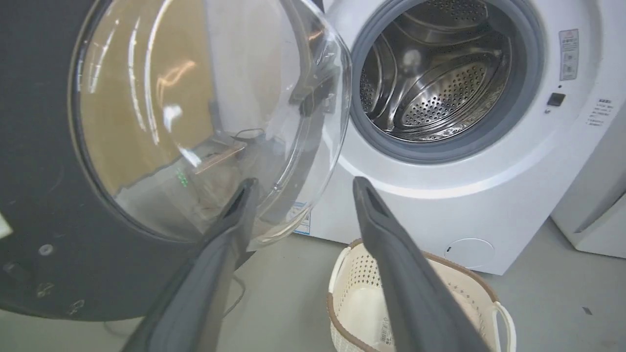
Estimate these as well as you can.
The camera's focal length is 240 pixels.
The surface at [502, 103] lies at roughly 448 mm from the camera.
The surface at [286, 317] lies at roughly 545 mm from the camera.
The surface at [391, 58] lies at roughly 754 mm from the camera.
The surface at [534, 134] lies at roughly 437 mm from the camera.
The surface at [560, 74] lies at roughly 378 mm from the camera.
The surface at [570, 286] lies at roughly 610 mm from the camera.
